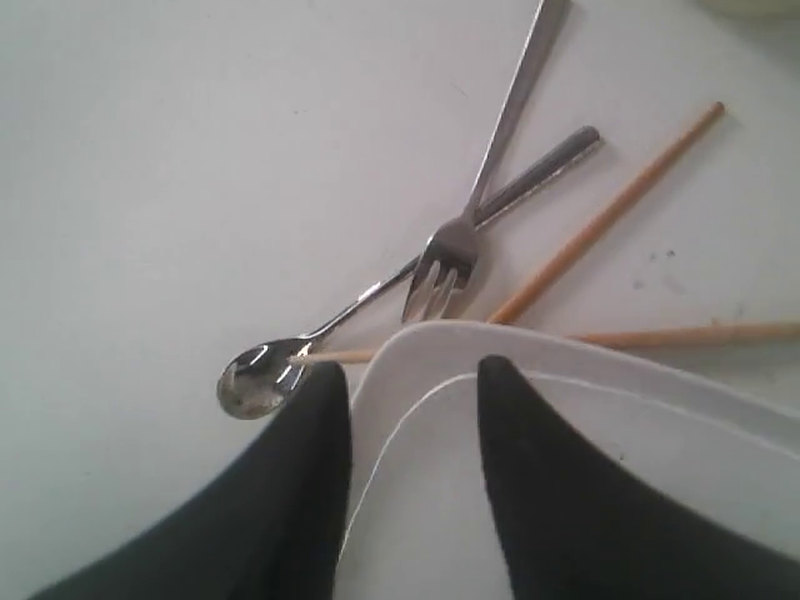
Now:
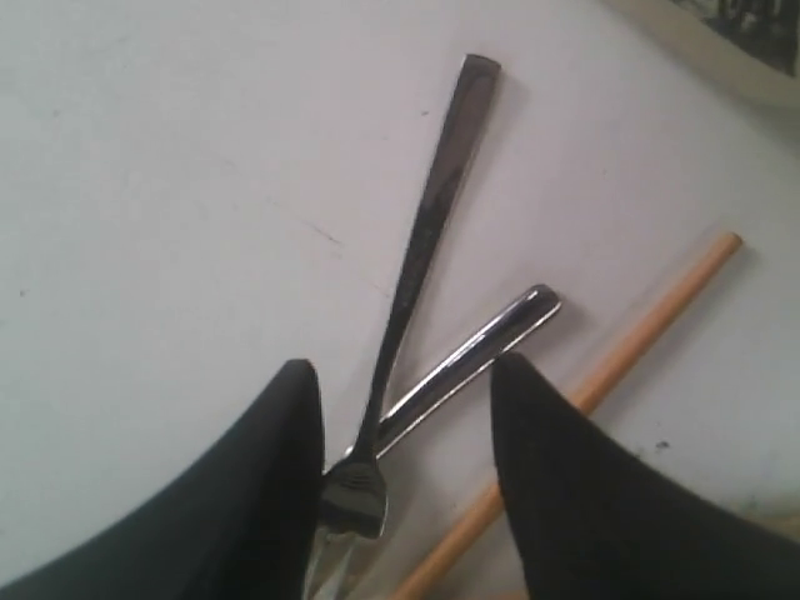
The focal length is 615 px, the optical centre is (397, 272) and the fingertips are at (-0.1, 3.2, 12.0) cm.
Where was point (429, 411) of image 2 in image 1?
[511, 204]
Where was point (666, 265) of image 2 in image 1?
[673, 123]
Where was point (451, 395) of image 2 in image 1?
[528, 195]
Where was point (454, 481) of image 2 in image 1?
[520, 263]
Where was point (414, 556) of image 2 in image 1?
[492, 307]
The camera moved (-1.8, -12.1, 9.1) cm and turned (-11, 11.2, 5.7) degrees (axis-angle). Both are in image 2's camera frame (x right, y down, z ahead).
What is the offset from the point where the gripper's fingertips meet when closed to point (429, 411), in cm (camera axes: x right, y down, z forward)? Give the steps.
In image 1: (511, 204)
Lens distortion: small
Corrected for the turn = (511, 204) rotated by (11, -11.2, -5.7) degrees = (378, 77)
Disparity in y = 77 − 411 = -334 px
Pixels from centre = 77 − 272 = -195 px
Depth = (focal length × move down − pixels from centre × move ahead) ÷ disparity = (615 × (-12.1) − (-195) × 9.1) ÷ (-334) = (-7441.5 − (-1774.5)) ÷ (-334) = -5667 ÷ (-334) = 17.0 cm
Right of the camera = (x − centre x) × depth ÷ focal length = (429 − 397) × 17.0 ÷ 615 = 0.9 cm
Down from the camera = (y − centre y) × depth ÷ focal length = (411 − 272) × 17.0 ÷ 615 = 3.8 cm
From the fingertips = (right, down, depth) − fingertips = (0.9, 3.8, 17.0) − (-0.1, 3.2, 12.0) = (1.0, 0.6, 5.0) cm
Is that point where the fingertips would close? no
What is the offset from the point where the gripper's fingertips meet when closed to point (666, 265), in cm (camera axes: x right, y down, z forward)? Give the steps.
In image 1: (673, 123)
Lens distortion: small
Corrected for the turn = (673, 123) rotated by (11, -11.2, -5.7) degrees = (531, -17)
Disparity in y = -17 − 265 = -282 px
Pixels from centre = -17 − 272 = -289 px
Depth = (focal length × move down − pixels from centre × move ahead) ÷ disparity = (615 × (-12.1) − (-289) × 9.1) ÷ (-282) = (-7441.5 − (-2629.9)) ÷ (-282) = -4811.6 ÷ (-282) = 17.1 cm
Right of the camera = (x − centre x) × depth ÷ focal length = (666 − 397) × 17.1 ÷ 615 = 7.5 cm
Down from the camera = (y − centre y) × depth ÷ focal length = (265 − 272) × 17.1 ÷ 615 = -0.2 cm
From the fingertips = (right, down, depth) − fingertips = (7.5, -0.2, 17.1) − (-0.1, 3.2, 12.0) = (7.6, -3.4, 5.1) cm
Is that point where the fingertips would close? no
